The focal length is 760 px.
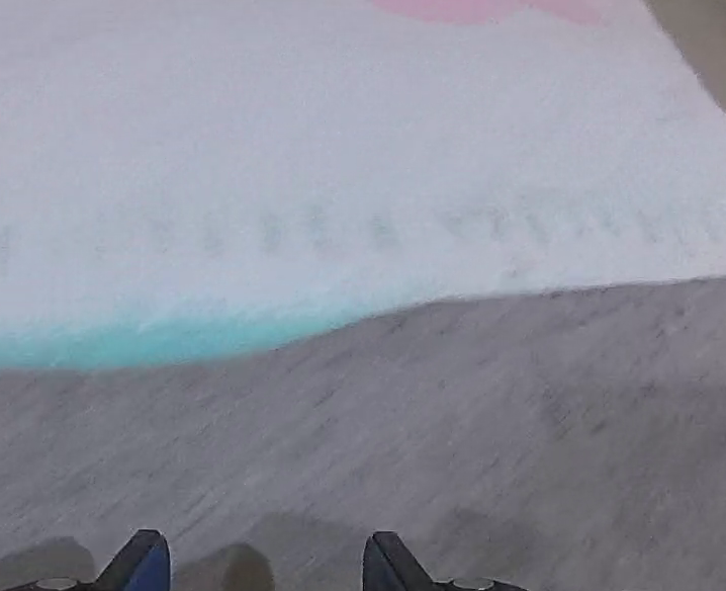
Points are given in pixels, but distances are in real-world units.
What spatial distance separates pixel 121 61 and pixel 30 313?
0.139m

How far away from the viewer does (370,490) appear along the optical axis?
19.1 centimetres

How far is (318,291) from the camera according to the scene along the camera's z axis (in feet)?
0.801

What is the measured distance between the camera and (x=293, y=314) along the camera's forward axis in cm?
23.0

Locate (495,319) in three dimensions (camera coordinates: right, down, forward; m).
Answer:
(0.042, 0.007, 0.233)

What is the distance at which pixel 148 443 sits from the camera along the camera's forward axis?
187 millimetres

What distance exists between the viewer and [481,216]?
286 millimetres

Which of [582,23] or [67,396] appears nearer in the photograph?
[67,396]

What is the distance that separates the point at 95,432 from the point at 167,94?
167 mm

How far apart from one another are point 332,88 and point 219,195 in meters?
0.084

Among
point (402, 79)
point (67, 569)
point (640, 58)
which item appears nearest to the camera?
point (67, 569)

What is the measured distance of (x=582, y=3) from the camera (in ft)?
1.395

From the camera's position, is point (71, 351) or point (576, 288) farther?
point (576, 288)

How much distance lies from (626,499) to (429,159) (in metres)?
0.161

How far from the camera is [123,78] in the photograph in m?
0.300

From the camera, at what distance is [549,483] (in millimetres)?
203

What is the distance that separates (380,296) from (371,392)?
4.0 centimetres

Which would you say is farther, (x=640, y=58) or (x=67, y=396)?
(x=640, y=58)

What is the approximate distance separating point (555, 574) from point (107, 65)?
267mm

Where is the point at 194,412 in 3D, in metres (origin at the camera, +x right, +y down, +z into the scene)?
(-0.045, 0.031, 0.195)

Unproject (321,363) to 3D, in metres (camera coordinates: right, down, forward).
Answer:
(-0.012, 0.019, 0.211)

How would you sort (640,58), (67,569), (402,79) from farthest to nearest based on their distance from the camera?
(640,58), (402,79), (67,569)

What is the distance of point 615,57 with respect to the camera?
395 mm
